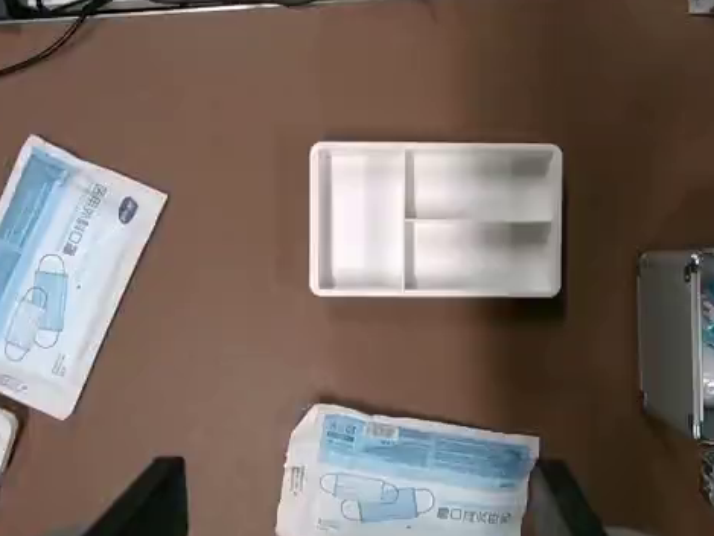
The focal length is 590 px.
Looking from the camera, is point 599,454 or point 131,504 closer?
point 131,504

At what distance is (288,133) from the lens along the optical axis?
592mm

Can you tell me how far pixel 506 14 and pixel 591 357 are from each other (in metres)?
0.351

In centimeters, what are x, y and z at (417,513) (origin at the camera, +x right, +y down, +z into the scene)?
(6.0, 24.1, 57.2)

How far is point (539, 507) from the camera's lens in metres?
0.127

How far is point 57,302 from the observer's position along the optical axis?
0.601 m

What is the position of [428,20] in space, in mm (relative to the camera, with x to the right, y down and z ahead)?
(71, -245, 583)

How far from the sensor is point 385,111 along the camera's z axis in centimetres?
58.6

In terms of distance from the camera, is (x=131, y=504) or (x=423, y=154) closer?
(x=131, y=504)

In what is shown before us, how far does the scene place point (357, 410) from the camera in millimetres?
589

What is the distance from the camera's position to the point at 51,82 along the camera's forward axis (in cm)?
60.7

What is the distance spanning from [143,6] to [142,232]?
22.6 cm

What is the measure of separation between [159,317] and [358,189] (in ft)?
0.774

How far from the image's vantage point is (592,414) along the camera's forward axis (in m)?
0.574

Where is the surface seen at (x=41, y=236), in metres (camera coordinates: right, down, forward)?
(-0.311, -0.031, 0.602)

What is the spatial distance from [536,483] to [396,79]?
0.512 m

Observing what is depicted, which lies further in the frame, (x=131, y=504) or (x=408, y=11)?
(x=408, y=11)

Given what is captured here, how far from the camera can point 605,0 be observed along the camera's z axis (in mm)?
572

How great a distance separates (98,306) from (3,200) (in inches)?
5.61

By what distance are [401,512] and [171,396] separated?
0.838ft

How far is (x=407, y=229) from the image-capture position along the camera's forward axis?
581 mm
